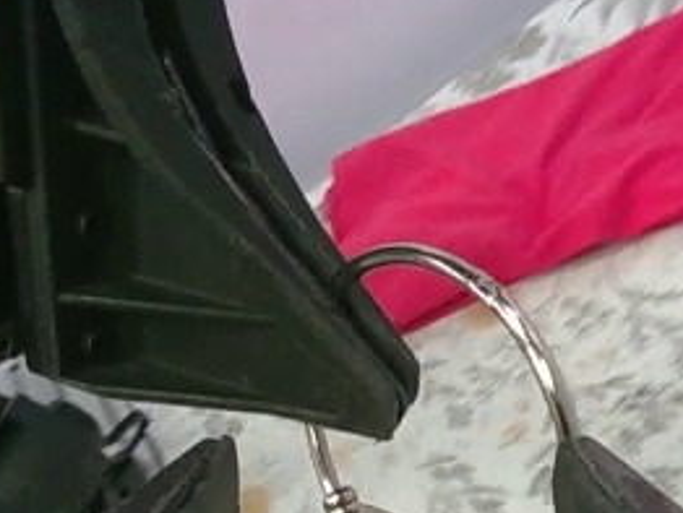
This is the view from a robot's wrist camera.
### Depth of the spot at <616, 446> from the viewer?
about 524 millimetres

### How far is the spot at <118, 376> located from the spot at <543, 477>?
about 347 millimetres

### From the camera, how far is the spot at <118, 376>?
about 238 millimetres

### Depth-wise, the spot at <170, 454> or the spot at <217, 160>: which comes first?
the spot at <217, 160>

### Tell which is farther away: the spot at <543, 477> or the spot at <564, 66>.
the spot at <564, 66>

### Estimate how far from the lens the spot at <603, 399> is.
about 549 millimetres

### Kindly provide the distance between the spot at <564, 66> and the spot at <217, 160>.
about 606 millimetres

